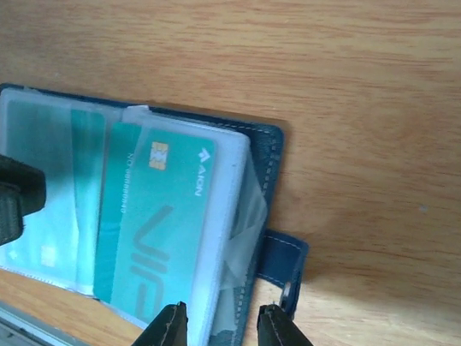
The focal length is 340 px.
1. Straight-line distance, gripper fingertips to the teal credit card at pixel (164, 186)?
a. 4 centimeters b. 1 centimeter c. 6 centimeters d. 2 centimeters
c
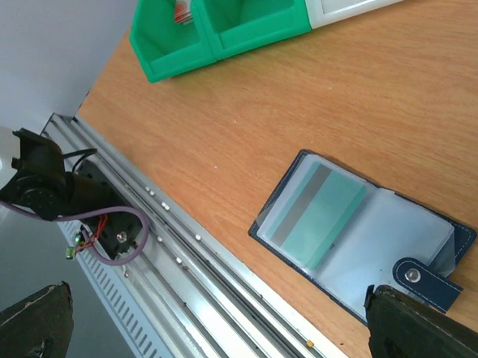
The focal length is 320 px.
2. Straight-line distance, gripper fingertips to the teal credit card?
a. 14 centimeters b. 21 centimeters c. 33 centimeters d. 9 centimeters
b
